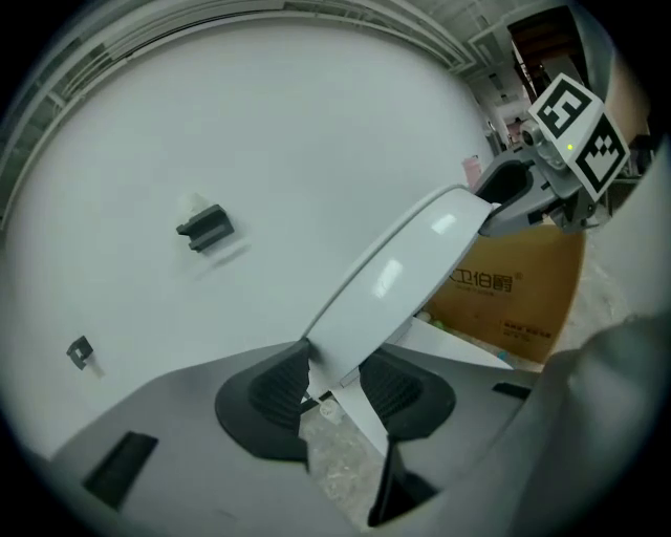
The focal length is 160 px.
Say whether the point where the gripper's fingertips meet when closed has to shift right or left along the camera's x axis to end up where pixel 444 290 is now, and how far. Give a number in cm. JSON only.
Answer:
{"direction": "right", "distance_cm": 58.4}

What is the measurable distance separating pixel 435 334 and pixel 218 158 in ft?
3.379

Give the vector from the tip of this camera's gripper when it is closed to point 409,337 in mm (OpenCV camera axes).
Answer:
(239, 183, 355)

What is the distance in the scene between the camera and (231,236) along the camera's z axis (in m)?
0.549

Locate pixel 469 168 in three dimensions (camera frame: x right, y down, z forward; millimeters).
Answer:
(746, -540, 631)

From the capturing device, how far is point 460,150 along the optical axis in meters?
1.152

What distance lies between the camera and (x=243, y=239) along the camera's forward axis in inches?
22.45

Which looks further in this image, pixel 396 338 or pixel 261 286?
pixel 261 286

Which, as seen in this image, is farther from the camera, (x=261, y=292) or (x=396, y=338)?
(x=261, y=292)

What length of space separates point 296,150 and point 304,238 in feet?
1.328

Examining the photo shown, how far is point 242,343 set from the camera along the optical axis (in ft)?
1.977

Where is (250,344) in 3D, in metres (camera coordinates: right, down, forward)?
(-0.377, 0.355, 0.616)

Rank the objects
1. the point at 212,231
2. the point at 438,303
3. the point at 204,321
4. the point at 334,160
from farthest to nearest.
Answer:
1. the point at 438,303
2. the point at 334,160
3. the point at 204,321
4. the point at 212,231

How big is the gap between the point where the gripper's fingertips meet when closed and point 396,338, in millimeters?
449

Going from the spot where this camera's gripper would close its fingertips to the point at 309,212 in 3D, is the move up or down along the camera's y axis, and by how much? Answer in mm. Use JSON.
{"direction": "up", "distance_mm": 285}

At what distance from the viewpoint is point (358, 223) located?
76.0cm

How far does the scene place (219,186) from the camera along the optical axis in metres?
0.505

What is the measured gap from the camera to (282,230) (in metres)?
0.626

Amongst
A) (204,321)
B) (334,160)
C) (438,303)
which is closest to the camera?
(204,321)

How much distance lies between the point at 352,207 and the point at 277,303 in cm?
56.9

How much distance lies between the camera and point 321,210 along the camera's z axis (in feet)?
2.234

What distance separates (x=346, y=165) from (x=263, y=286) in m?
0.689

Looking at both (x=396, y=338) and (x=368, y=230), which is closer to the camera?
(x=396, y=338)

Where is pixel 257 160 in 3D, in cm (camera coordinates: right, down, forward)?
(-32.0, -43.6, 54.9)

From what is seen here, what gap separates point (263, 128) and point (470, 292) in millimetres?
1208

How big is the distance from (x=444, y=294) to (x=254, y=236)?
0.980 m

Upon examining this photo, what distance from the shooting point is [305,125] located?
1.968ft
